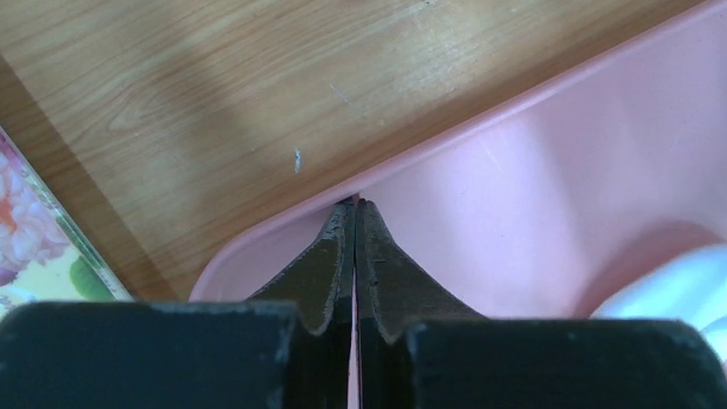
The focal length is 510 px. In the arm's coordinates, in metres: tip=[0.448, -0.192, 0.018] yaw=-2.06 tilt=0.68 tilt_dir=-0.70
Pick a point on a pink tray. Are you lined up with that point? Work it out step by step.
Pink tray: at (670, 152)
Spot straight below the gripper: (353, 204)
Offset right in the picture: about 0.108 m
Offset up in the picture: about 0.012 m
Picture right, in the arm's axes = (cos(yaw), sin(yaw)) = (cos(-2.06), sin(-2.06)) = (-0.470, -0.883)
Picture up, in the arm's axes = (-sin(yaw), cos(yaw)) = (0.883, -0.470)
Move = offset right * picture right + offset up * picture up = 0.108 * (-0.470, -0.883) + 0.012 * (0.883, -0.470) = (-0.040, -0.101) m
Target = tip + move = (0.448, -0.192) + (-0.040, -0.101) = (0.408, -0.293) m
Distance to move = sqrt((-0.040)^2 + (-0.101)^2) = 0.109 m
Lined up (within 0.02 m)? 0.109 >= 0.02, so no
